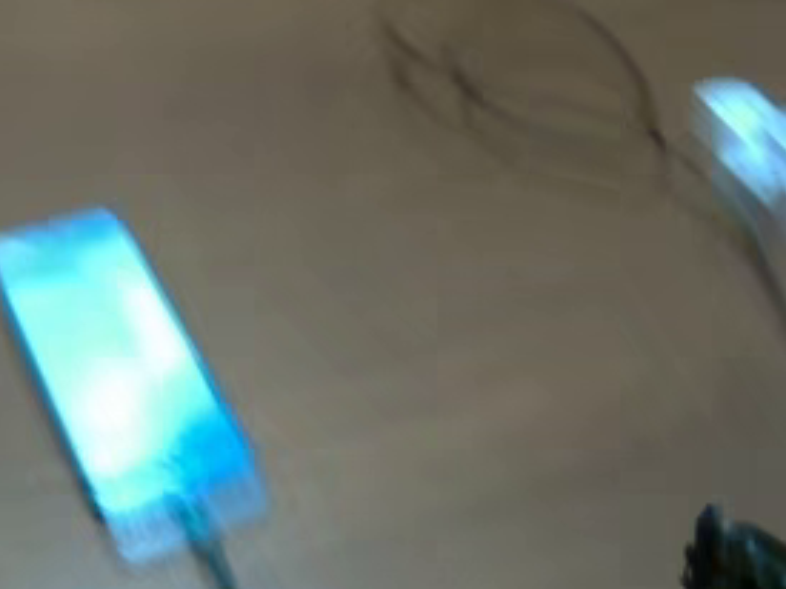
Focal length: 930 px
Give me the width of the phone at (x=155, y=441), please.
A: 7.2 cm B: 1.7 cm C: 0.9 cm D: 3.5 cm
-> A
